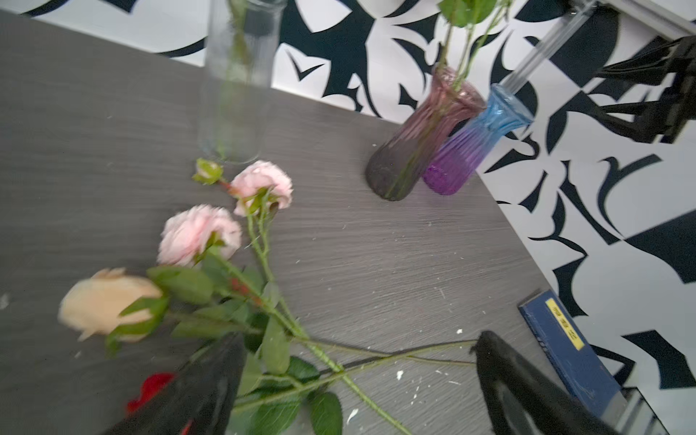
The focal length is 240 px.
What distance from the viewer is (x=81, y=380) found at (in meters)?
0.188

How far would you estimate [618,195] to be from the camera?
55.1cm

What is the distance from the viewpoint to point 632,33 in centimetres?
53.9

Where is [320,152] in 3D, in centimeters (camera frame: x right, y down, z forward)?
(-7.0, -10.0, 46.7)

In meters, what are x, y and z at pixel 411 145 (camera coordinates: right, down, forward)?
(0.092, -0.099, 0.411)

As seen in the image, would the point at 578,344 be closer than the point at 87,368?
No

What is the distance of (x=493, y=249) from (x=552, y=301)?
154 millimetres

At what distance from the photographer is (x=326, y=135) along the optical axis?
1.652ft

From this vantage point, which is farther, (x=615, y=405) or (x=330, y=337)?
(x=615, y=405)

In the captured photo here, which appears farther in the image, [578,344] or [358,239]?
[578,344]

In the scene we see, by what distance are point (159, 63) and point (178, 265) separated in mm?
359

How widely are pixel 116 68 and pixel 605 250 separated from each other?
99.5cm

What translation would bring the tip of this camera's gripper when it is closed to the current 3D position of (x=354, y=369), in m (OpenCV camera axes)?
(-0.002, 0.122, 0.183)

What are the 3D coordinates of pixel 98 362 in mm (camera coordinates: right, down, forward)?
(-209, 116, 196)

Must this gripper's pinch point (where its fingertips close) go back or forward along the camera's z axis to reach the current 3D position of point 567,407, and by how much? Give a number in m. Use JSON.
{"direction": "back", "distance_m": 0.034}

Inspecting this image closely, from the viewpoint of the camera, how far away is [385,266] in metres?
0.388

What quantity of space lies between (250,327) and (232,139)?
228 millimetres

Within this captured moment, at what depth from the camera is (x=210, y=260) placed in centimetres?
24.5

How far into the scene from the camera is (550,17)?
2.029ft

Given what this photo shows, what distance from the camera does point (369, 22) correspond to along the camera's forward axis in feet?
1.656

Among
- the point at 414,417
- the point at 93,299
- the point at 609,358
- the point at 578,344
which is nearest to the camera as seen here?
the point at 93,299

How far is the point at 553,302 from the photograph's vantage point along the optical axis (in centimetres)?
52.9

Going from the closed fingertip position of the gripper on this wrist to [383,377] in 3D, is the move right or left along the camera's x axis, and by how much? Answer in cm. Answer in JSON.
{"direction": "right", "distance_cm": 3.3}

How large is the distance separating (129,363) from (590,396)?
668mm

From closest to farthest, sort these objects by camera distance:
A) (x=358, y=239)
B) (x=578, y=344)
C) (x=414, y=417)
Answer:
(x=414, y=417) → (x=358, y=239) → (x=578, y=344)

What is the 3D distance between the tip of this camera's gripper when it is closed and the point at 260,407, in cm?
19.6

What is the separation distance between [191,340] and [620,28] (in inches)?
38.10
